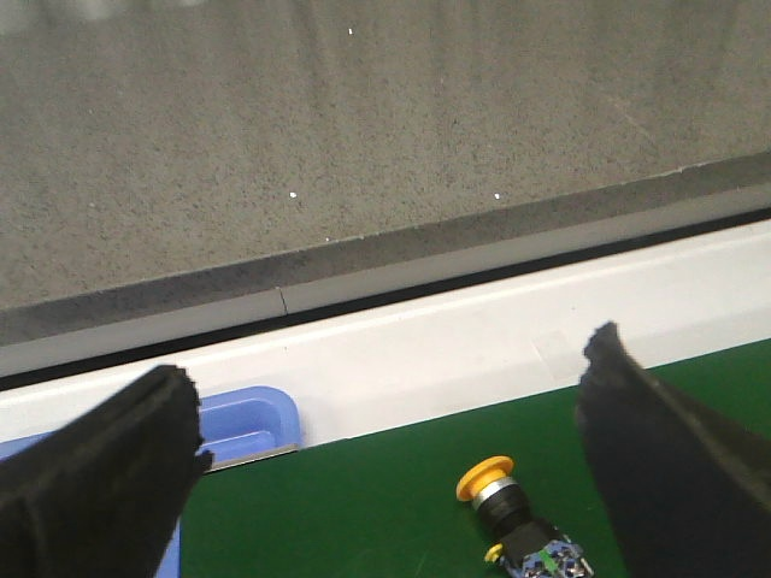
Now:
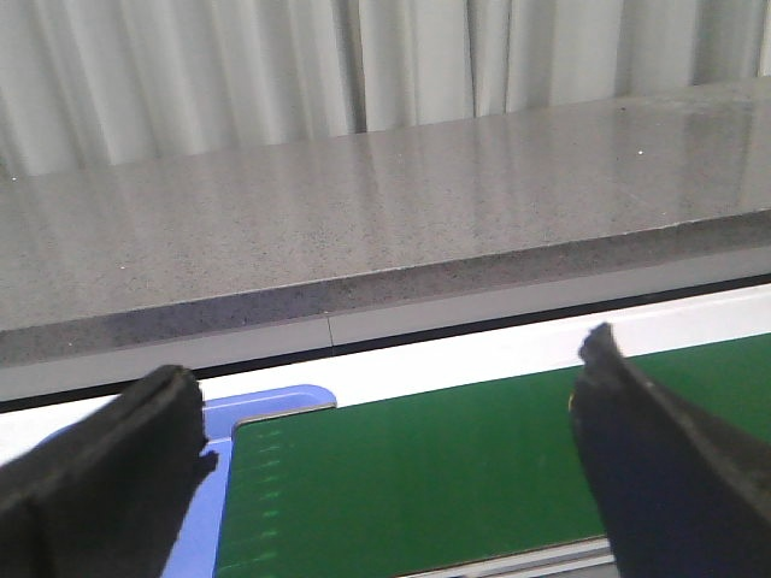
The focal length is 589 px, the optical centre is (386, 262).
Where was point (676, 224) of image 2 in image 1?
[681, 169]
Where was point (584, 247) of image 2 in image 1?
[576, 200]
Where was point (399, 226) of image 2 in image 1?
[357, 163]
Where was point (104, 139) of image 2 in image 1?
out of view
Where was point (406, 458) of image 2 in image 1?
[384, 529]
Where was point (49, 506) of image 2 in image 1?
on the gripper
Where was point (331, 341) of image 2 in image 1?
[285, 310]
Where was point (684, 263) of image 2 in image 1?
[681, 206]
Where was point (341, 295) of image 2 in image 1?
[294, 269]
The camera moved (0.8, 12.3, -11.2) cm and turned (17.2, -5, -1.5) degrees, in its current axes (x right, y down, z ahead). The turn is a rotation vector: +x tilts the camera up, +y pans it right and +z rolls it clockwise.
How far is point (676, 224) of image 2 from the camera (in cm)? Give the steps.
Same point in image 1: (681, 169)
Lens distortion: small
Corrected for the turn = (681, 169) rotated by (-17.2, 5, 1.5) degrees = (749, 356)
Shift in y = 356 − 224 = 132 px
Pixels from centre = 356 − 262 = 94 px
Depth = (focal length × move down − pixels from centre × move ahead) / shift = (589 × 12.3 − 94 × (-11.2)) / 132 = (7244.7 − (-1052.8)) / 132 = 8297.5 / 132 = 62.9 cm
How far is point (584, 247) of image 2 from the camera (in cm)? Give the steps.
Same point in image 1: (576, 200)
Lens distortion: small
Corrected for the turn = (576, 200) rotated by (-17.2, 5, 1.5) degrees = (638, 386)
Shift in y = 386 − 247 = 139 px
Pixels from centre = 386 − 262 = 124 px
Depth = (focal length × move down − pixels from centre × move ahead) / shift = (589 × 12.3 − 124 × (-11.2)) / 139 = (7244.7 − (-1388.8)) / 139 = 8633.5 / 139 = 62.1 cm
